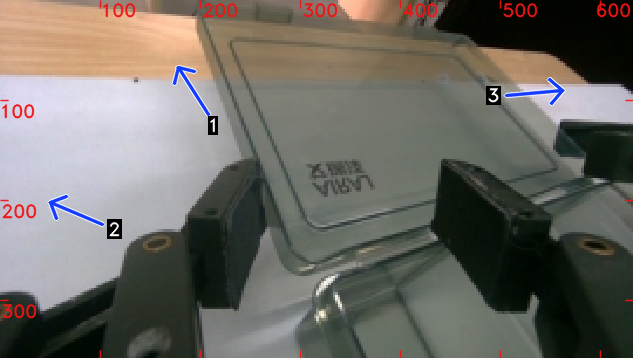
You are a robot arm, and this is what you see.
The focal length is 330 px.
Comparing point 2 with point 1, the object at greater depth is point 1.
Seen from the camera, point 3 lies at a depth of 14.1 inches.
